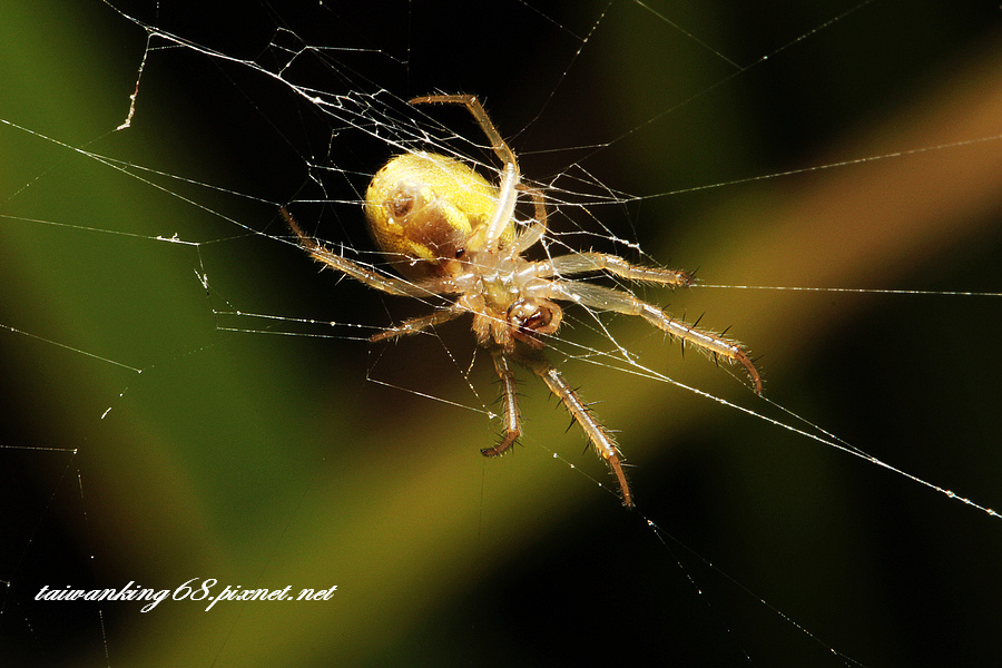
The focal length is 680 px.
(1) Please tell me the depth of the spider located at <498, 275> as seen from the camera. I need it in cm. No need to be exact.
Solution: 2cm
